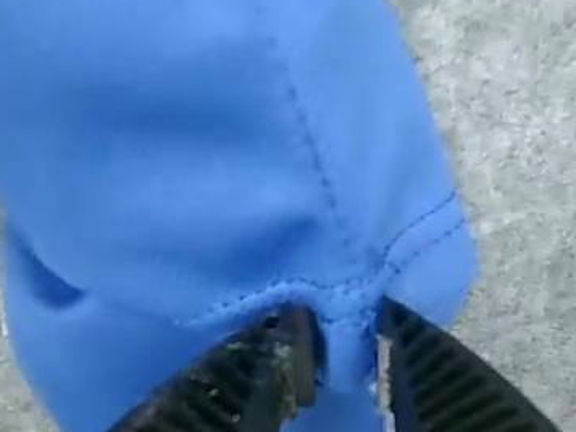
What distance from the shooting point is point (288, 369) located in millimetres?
123

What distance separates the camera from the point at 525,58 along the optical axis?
0.462ft

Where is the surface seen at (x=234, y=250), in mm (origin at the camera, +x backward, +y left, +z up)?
(-138, 10, -6)

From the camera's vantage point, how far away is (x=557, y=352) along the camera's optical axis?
171 mm

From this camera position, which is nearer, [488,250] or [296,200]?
[296,200]

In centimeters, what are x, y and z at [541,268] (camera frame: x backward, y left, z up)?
(-16.1, -5.7, -1.2)

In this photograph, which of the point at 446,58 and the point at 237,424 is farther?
the point at 446,58

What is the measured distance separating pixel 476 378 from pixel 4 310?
0.318ft

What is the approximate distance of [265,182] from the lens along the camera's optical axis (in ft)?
0.434

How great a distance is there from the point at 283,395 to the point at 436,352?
0.087 ft

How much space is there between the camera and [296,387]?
0.126 metres

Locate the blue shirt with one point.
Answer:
(176, 94)

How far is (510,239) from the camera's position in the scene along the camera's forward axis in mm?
158

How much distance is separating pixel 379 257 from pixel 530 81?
46 mm

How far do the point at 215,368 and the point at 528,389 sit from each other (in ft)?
0.318

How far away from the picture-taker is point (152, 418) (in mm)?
102

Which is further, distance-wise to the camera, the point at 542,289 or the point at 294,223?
the point at 542,289

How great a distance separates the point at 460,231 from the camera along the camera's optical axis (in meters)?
0.152
